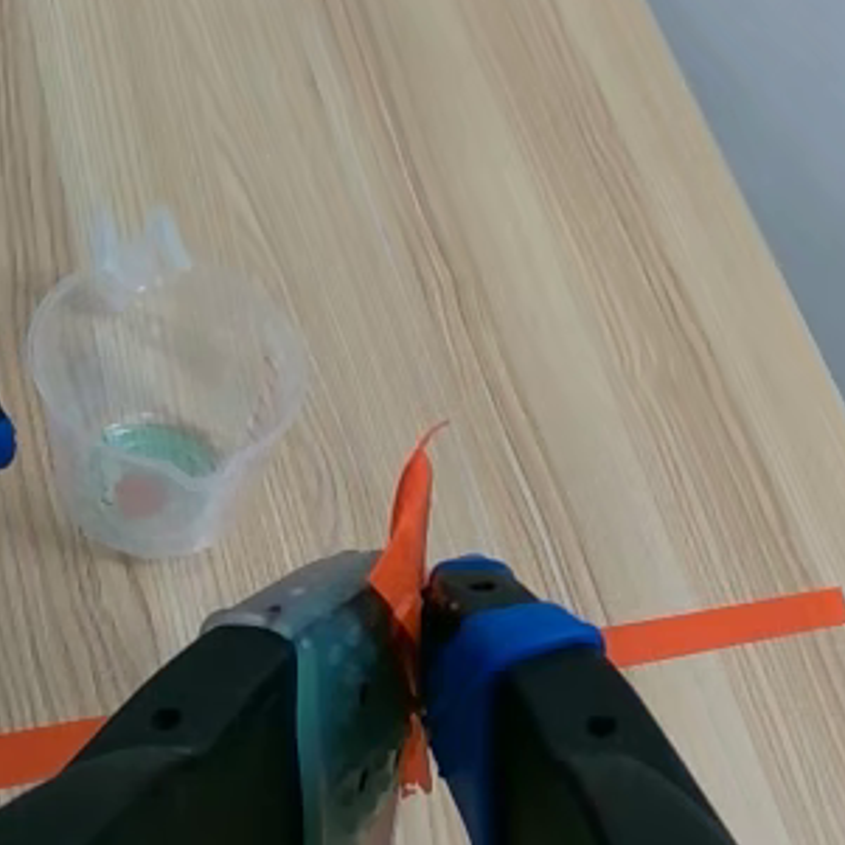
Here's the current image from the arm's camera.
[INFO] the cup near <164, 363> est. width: 9 cm
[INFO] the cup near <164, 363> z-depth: 48 cm
